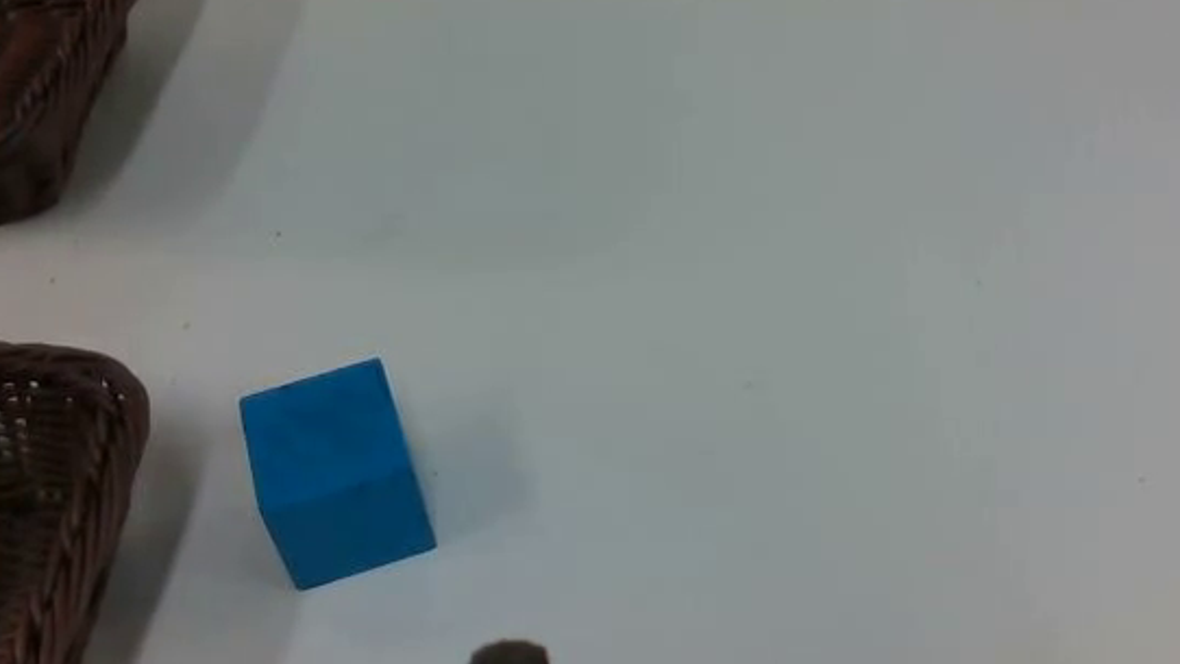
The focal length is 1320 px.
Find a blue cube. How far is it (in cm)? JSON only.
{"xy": [338, 469], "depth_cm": 41.8}
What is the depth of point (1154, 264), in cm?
51.4
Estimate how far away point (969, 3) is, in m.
0.63
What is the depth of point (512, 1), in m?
0.66
